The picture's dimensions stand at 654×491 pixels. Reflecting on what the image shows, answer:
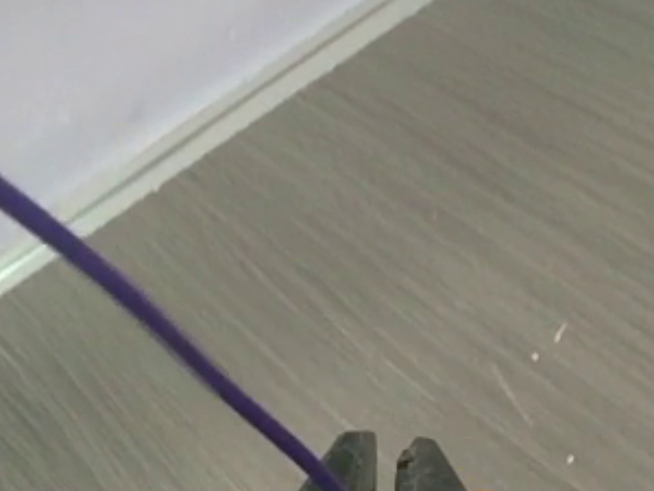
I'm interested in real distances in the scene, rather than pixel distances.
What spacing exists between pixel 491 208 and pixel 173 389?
7.32 inches

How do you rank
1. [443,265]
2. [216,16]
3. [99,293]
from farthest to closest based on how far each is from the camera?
1. [216,16]
2. [99,293]
3. [443,265]

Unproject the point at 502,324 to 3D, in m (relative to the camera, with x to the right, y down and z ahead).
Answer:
(0.083, 0.037, 0.440)

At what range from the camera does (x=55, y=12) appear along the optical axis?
0.57 meters

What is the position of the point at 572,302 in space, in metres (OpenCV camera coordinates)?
(0.117, 0.027, 0.440)

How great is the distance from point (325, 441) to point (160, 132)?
310 millimetres

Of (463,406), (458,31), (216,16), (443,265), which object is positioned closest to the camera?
(463,406)

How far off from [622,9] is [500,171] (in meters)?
0.15

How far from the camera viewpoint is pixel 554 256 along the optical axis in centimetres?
46.1

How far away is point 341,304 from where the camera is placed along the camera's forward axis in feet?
1.54

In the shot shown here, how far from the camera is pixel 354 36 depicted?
635 millimetres

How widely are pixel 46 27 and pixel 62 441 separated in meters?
0.25

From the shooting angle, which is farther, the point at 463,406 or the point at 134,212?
the point at 134,212

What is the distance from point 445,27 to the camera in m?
0.61

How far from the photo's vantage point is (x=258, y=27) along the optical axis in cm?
67.1

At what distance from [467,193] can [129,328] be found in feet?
0.62

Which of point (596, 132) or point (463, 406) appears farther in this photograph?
point (596, 132)

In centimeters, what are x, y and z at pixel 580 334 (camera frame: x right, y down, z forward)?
(11.7, 4.1, 42.6)

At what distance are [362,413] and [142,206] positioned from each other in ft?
0.66

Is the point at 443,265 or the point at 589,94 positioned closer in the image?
the point at 443,265

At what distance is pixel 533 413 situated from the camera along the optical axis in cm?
40.4

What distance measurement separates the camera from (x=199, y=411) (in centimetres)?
44.4

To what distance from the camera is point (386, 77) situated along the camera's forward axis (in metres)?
0.58
